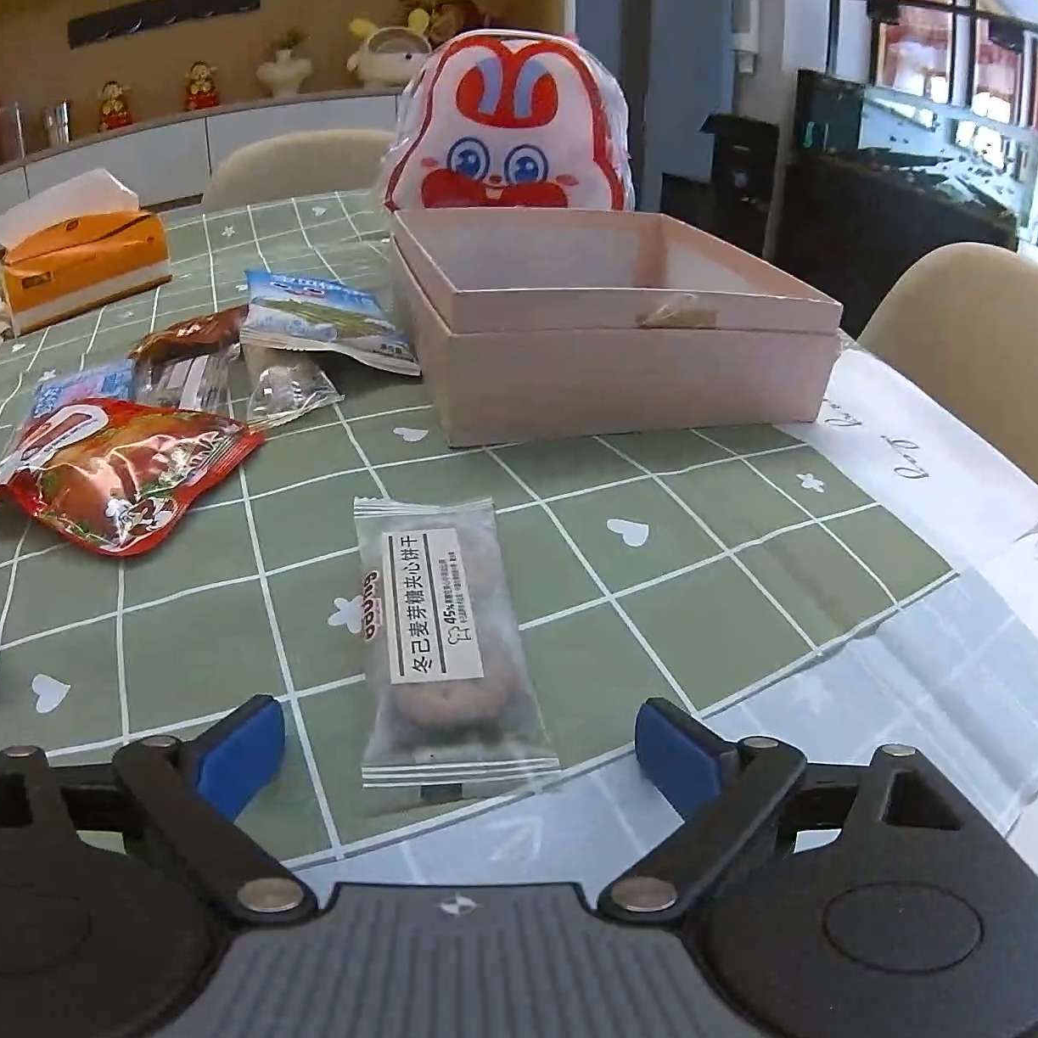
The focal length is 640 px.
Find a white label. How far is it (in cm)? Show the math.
Pixel: (442, 640)
Edge pixels: (380, 612), (469, 600)
Size in pixels = √((469 − 380)² + (612 − 600)²) = 90 px
Physical size ≈ 2.6 cm
Distance = focal length × physical size ÷ size in pixels = 640 × 2.6 ÷ 90 = 18.5 cm
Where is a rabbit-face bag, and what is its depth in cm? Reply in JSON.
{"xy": [509, 147], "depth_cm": 43.1}
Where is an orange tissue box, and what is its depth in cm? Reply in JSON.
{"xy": [85, 261], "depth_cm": 43.0}
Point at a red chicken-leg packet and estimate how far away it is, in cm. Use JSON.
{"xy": [110, 469], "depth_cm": 22.5}
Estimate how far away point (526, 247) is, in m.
0.390
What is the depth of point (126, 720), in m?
0.157
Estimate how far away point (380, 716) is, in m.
0.162
